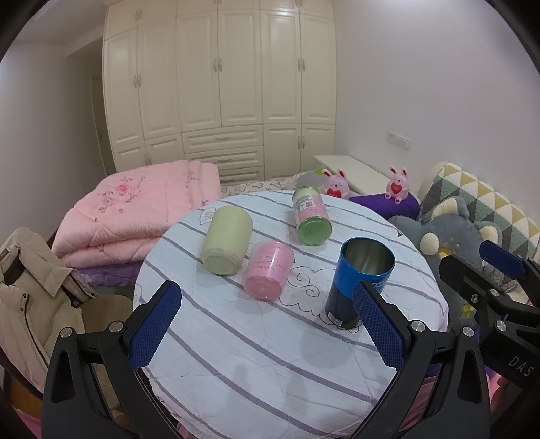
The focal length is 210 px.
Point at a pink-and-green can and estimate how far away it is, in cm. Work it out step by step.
Location: (311, 216)
Edge pixels: (295, 217), (327, 212)
Size in pixels = √((327 - 295)² + (217 - 212)²) = 32 px
Physical size ≈ 6.1 cm
Distance = focal length · physical size / size in pixels = 210 · 6.1 / 32 = 40.0 cm
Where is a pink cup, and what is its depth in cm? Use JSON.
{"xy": [268, 269], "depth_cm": 27.1}
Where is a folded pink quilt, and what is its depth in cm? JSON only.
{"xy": [135, 209], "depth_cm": 83.7}
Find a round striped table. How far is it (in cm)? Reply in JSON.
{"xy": [264, 358], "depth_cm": 21.0}
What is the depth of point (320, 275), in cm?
32.6
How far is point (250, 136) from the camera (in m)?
1.933
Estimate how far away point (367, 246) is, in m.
0.230
